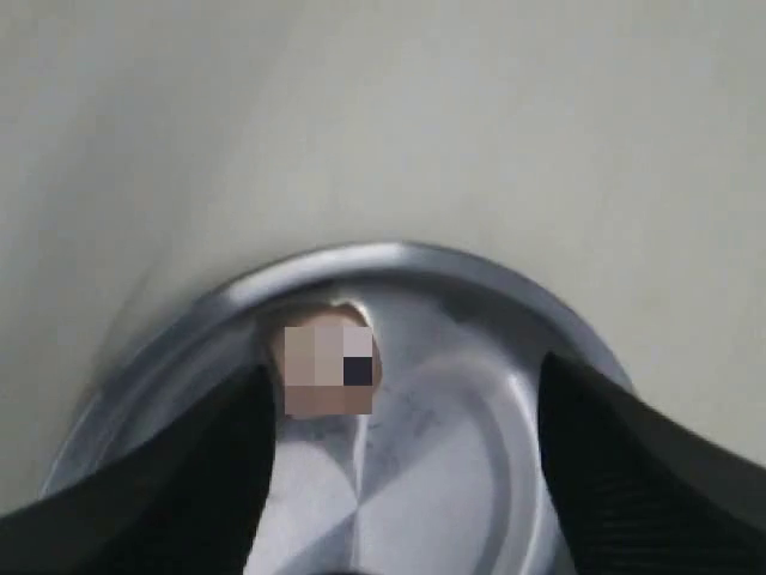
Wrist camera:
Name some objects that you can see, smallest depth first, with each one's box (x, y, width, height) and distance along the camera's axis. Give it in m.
1. small beige round object: [270, 303, 112, 115], 0.179 m
2. round metal tray: [44, 243, 586, 332], 0.214 m

